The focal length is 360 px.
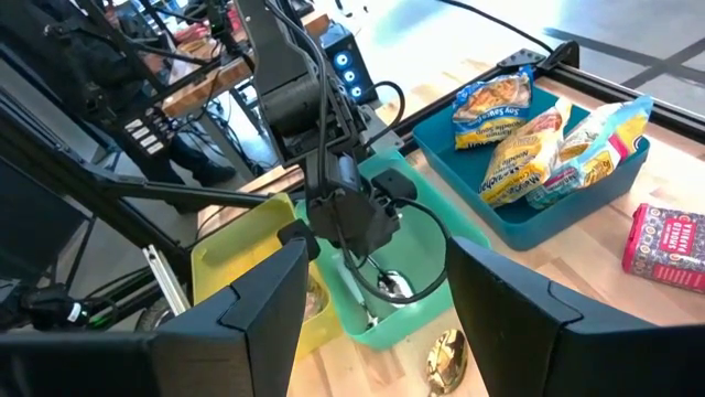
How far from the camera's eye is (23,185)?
259.7 centimetres

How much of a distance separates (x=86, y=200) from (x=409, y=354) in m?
0.483

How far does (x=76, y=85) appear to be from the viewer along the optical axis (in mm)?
1437

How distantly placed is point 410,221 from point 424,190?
0.051 meters

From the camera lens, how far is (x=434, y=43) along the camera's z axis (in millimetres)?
2791

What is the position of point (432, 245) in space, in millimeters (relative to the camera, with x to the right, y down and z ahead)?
(113, 66, 492)

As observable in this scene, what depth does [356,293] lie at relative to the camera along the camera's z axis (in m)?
0.482

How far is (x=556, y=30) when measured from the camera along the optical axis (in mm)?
2236

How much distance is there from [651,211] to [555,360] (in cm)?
40.0

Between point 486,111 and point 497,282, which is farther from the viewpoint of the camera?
point 486,111

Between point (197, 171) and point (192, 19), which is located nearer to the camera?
point (192, 19)

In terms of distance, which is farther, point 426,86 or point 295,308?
point 426,86

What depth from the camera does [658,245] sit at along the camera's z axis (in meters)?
0.336

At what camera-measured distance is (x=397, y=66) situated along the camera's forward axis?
2.783 meters

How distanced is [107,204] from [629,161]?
67.0 centimetres

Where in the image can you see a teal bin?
(434, 238)

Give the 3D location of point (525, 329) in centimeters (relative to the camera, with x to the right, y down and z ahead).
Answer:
(3.3, 2.5, 6.7)

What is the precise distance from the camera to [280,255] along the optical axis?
0.093m
